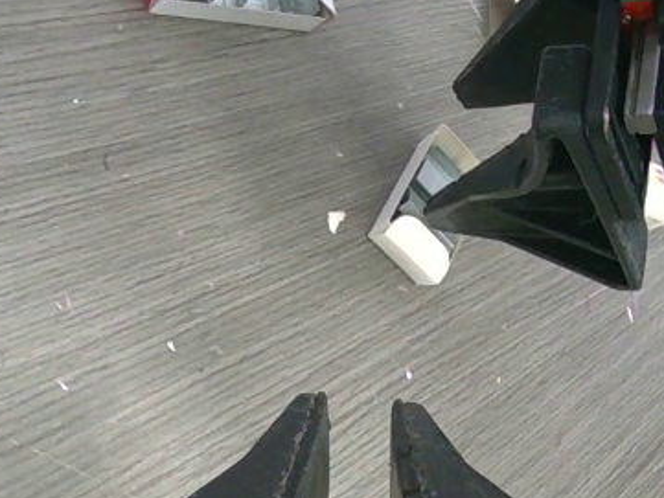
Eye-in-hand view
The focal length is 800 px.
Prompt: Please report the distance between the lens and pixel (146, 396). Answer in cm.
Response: Looks like 22.9 cm.

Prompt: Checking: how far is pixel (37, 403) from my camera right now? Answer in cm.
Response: Roughly 21.0 cm.

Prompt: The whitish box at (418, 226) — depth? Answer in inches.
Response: I'd say 11.5 in.

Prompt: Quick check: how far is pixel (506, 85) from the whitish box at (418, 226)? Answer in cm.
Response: I'd say 6.0 cm.

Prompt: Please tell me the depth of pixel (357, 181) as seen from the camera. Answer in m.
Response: Somewhere near 0.304 m.

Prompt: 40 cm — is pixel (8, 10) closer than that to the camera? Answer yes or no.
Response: Yes.

